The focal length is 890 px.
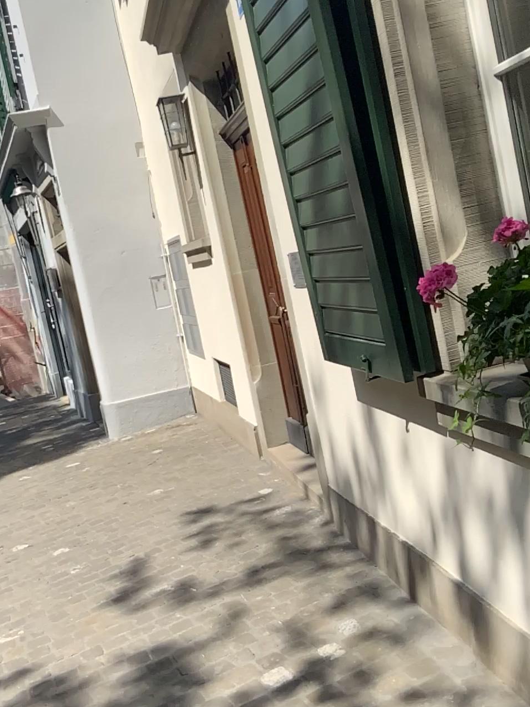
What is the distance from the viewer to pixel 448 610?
2.79m

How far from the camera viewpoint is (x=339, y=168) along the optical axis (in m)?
2.55

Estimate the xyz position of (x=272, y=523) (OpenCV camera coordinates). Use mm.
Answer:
(38, 827, 4349)

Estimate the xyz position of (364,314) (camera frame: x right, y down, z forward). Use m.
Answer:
(0.30, -0.12, 2.67)

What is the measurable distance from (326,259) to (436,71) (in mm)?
726

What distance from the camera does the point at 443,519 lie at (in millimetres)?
2760

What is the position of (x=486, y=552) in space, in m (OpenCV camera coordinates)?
(0.61, 0.55, 2.49)

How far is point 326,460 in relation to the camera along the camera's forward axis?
13.6 ft

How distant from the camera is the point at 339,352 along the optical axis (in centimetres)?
301

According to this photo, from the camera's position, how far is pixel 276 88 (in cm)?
281

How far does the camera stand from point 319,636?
3047mm

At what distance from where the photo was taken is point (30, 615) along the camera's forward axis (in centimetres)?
387

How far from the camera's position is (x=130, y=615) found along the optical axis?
3641 mm

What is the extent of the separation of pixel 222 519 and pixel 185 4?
2602 mm
